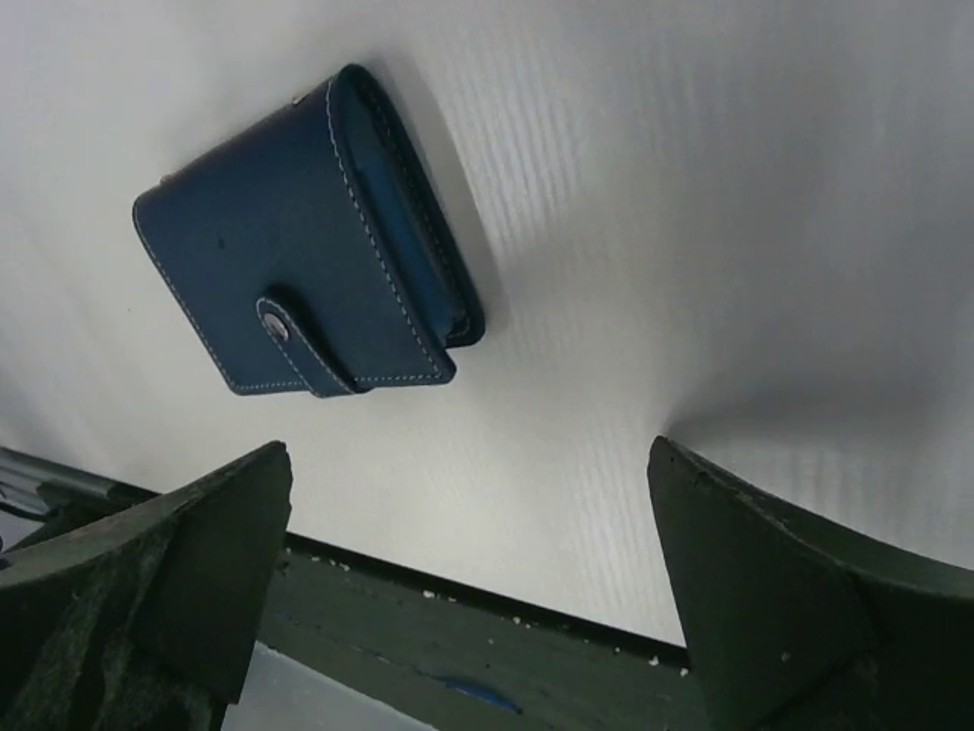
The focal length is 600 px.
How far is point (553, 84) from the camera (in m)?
0.118
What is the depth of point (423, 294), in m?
0.149
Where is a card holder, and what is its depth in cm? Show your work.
Location: (302, 247)
Edge pixels: (242, 133), (396, 386)
Apparent span = sqrt((396 - 242)^2 + (386 - 133)^2) = 296 px
Actual span ≈ 7.6 cm
Distance = focal length * actual span / apparent span = 600 * 7.6 / 296 = 15.4 cm
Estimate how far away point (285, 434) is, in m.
0.255
